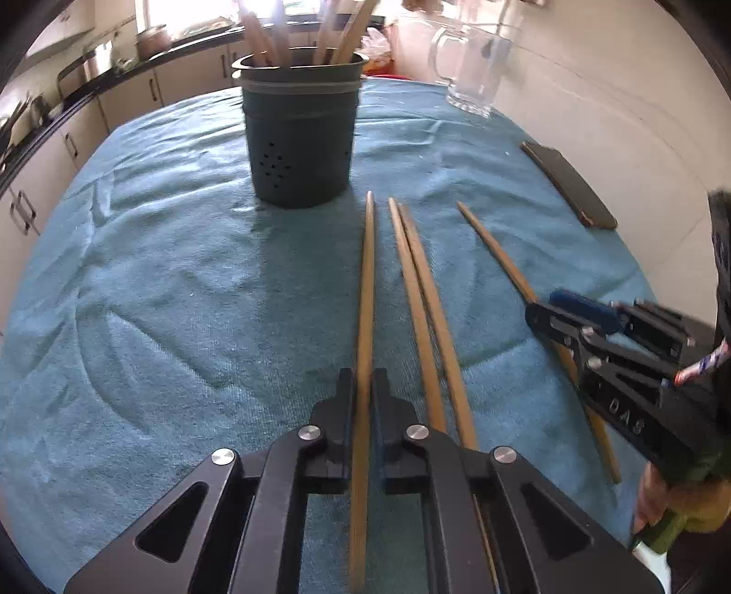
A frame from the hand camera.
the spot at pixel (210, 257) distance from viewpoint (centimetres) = 15
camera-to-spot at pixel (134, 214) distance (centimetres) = 17
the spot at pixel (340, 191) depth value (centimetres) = 19
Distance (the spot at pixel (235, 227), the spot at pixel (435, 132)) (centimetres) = 24
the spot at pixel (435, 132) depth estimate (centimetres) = 27
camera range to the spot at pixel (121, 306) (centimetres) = 13
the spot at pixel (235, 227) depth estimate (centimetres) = 17
